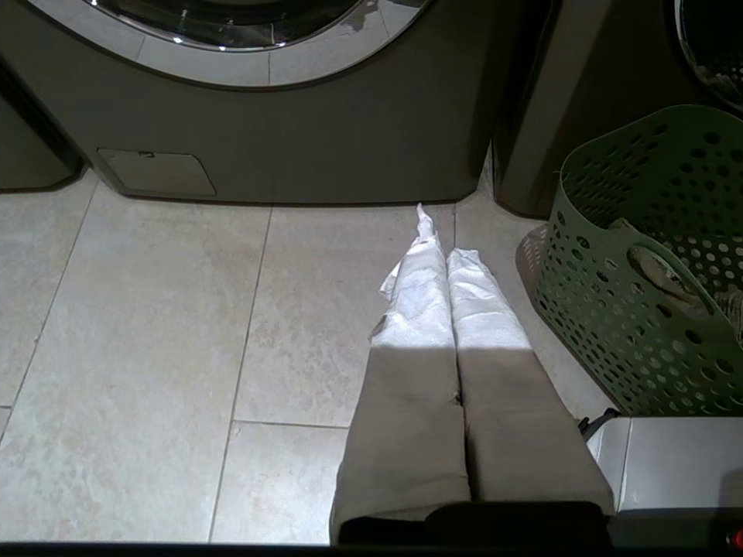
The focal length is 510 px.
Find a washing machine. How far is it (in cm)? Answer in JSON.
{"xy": [248, 101], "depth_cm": 67.2}
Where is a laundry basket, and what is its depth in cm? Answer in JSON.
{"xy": [685, 172], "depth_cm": 71.0}
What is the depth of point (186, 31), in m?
0.572
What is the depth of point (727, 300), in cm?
75.7
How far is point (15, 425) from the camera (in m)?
0.744
